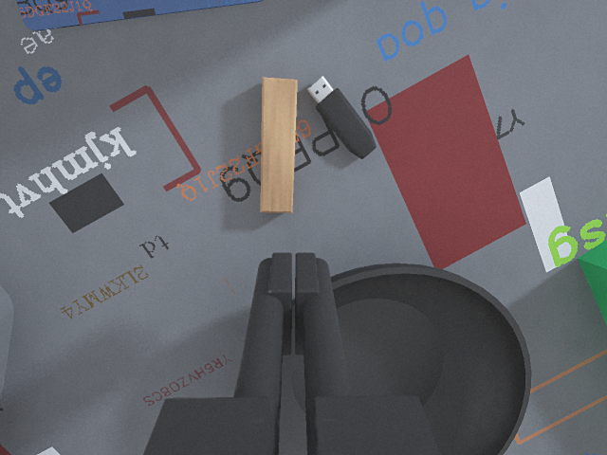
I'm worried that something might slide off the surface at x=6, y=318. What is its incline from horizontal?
90 degrees
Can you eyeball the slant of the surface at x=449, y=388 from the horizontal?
28 degrees
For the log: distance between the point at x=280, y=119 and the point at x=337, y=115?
23 mm
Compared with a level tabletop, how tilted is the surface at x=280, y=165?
0 degrees
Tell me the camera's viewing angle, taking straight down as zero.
16 degrees
